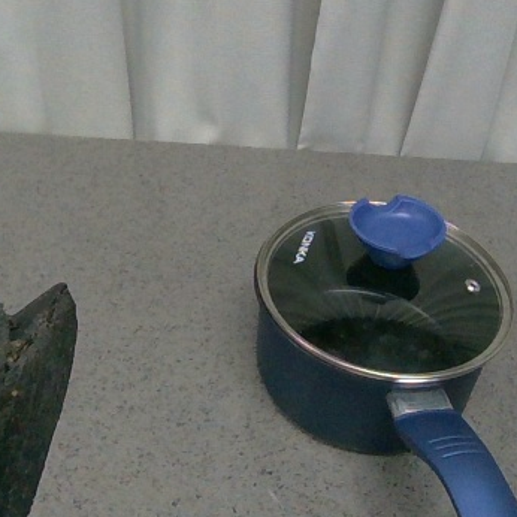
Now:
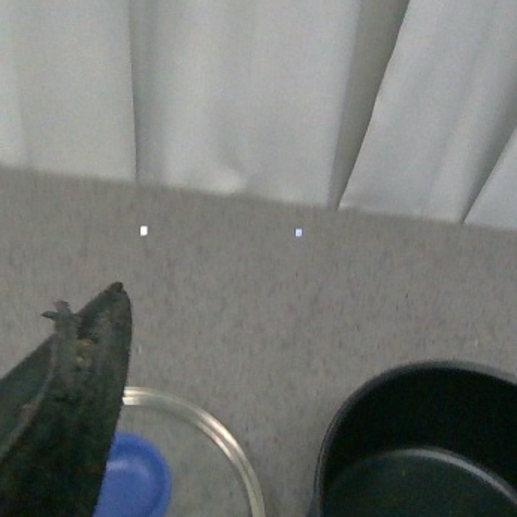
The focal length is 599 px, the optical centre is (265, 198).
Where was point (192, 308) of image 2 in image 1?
[179, 215]
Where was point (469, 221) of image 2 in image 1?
[405, 152]
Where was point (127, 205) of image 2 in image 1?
[127, 153]
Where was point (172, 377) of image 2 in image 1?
[164, 256]
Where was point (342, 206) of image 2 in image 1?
[300, 147]
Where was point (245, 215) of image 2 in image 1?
[221, 157]
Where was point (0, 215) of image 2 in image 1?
[28, 164]
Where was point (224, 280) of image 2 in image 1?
[204, 197]
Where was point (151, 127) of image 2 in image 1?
[143, 92]
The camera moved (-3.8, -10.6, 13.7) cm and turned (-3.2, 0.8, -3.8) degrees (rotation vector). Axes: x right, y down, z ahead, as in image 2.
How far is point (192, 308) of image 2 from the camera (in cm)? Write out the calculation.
In image 1: (179, 215)
Lens distortion: small
Corrected for the turn = (179, 215) rotated by (3.2, -0.8, 3.8) degrees = (171, 176)
Disparity in y = 176 - 308 = -132 px
Pixels from centre = 176 - 198 = -22 px
Depth = (focal length * move down - pixels from centre * move ahead) / disparity = (599 * (-10.6) - (-22) * 13.7) / (-132) = (-6349.4 - (-301.4)) / (-132) = -6048 / (-132) = 45.8 cm
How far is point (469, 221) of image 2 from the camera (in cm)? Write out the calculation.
In image 1: (405, 152)
Lens distortion: small
Corrected for the turn = (405, 152) rotated by (3.2, -0.8, 3.8) degrees = (401, 128)
Disparity in y = 128 - 221 = -93 px
Pixels from centre = 128 - 198 = -70 px
Depth = (focal length * move down - pixels from centre * move ahead) / disparity = (599 * (-10.6) - (-70) * 13.7) / (-93) = (-6349.4 - (-959)) / (-93) = -5390.4 / (-93) = 58.0 cm
